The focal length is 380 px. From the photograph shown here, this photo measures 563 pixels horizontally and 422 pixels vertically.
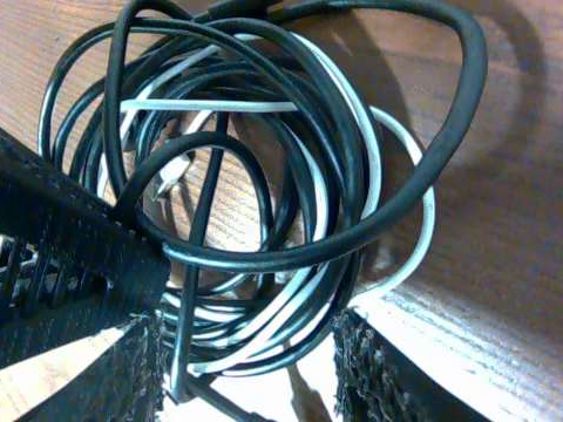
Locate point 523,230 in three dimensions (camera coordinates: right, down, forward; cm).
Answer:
(6.1, 0.5, 10.3)

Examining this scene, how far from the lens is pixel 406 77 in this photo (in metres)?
0.115

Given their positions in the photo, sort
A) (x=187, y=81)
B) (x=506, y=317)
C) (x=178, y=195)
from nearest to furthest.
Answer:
(x=506, y=317) → (x=187, y=81) → (x=178, y=195)

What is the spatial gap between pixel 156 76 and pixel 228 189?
0.159ft

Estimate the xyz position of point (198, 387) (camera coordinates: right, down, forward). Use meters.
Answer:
(-0.030, 0.065, 0.136)

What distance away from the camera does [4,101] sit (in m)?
0.232

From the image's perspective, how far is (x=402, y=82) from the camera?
4.53 inches

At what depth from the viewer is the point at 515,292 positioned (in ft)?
0.342

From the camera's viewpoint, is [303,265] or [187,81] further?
[187,81]

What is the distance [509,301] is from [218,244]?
9.6 cm

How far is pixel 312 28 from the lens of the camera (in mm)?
127

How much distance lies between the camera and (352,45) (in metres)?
0.122

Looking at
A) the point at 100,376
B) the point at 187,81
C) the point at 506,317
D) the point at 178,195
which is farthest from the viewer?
the point at 178,195

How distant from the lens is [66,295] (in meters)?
0.072

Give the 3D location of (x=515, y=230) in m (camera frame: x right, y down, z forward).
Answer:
(0.060, 0.005, 0.104)

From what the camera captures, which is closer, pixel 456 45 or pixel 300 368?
pixel 456 45

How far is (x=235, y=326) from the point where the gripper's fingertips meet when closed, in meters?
0.028

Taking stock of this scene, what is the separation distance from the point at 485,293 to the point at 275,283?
0.061 m

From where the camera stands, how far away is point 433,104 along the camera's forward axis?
11.2cm

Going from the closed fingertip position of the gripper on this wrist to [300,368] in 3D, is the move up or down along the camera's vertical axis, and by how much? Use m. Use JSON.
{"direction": "down", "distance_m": 0.021}

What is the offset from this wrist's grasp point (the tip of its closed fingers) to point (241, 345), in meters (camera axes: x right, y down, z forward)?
(-0.003, 0.008, 0.025)

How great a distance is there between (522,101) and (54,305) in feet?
0.389

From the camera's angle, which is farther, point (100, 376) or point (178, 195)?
point (178, 195)

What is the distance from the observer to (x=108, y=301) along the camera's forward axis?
0.079m

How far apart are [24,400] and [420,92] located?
29.2cm

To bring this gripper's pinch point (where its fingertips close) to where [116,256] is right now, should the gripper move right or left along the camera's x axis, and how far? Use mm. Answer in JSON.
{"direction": "left", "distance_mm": 24}

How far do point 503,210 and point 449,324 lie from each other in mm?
34
